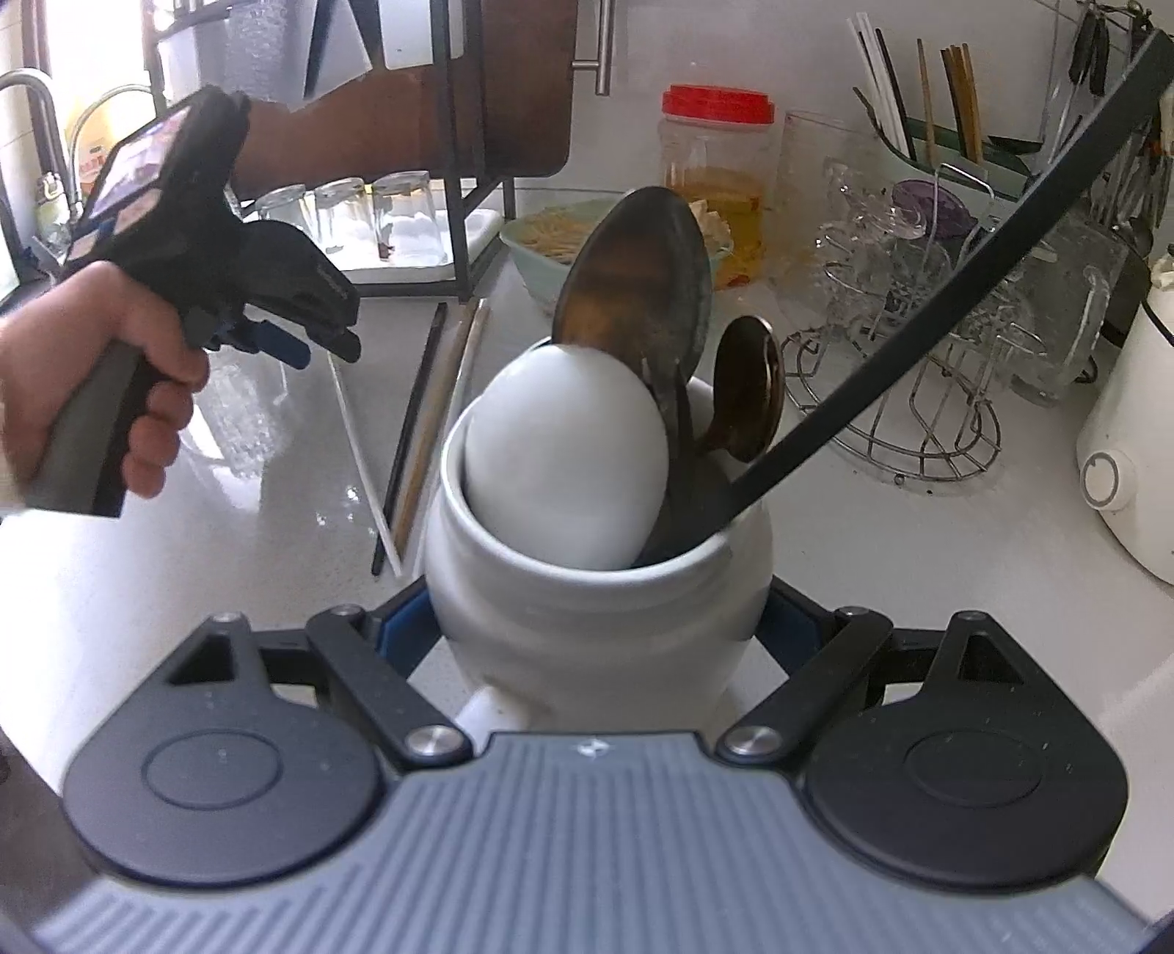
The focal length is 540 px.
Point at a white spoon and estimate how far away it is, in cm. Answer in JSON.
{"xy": [565, 456], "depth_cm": 8.7}
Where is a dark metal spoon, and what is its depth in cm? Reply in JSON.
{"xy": [638, 271], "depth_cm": 8.8}
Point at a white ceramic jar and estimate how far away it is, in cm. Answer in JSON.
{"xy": [587, 609], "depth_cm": 8.1}
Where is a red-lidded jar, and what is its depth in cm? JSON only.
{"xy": [715, 175], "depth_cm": 38.3}
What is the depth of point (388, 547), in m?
0.236
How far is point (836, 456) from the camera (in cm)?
28.8
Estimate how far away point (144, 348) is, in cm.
16.0
